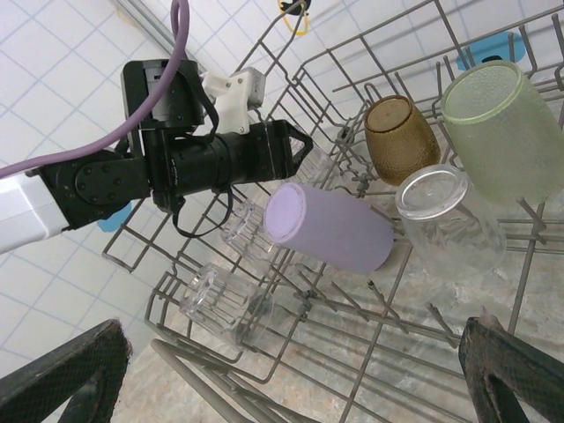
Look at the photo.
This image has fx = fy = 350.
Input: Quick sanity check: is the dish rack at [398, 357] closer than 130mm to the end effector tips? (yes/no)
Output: No
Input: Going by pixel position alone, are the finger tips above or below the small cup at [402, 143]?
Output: Below
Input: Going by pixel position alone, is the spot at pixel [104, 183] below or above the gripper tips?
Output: Above
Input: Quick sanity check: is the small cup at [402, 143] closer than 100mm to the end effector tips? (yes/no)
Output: No
